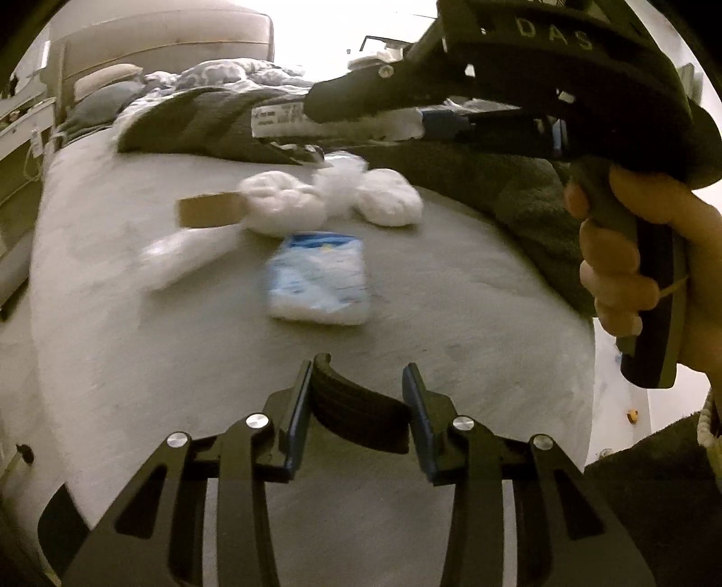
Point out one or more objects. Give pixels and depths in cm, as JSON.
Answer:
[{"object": "blue-and-white tissue pack", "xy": [321, 285], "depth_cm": 15.3}, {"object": "brown cardboard roll", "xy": [210, 212], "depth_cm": 13.9}]

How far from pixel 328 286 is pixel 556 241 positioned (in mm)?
227

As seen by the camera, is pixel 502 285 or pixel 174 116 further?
pixel 174 116

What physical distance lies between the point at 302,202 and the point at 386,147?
0.17 meters

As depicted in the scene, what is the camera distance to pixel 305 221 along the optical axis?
189 millimetres

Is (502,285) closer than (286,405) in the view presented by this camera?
No

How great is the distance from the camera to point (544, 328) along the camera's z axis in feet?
0.63

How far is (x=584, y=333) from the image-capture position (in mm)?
202

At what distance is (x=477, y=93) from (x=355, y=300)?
116mm

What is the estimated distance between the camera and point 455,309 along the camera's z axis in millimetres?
184

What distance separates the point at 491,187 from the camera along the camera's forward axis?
268mm

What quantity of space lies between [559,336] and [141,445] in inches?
11.59

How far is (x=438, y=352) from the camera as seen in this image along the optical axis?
0.16m

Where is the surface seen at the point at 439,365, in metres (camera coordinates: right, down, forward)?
(0.046, 0.038, 0.150)

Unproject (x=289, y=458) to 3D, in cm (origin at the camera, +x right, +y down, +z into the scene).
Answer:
(-1.9, 4.4, 6.6)

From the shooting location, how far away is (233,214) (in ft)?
0.50

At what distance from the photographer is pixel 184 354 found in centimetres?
12.2

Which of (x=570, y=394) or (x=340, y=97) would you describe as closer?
(x=340, y=97)
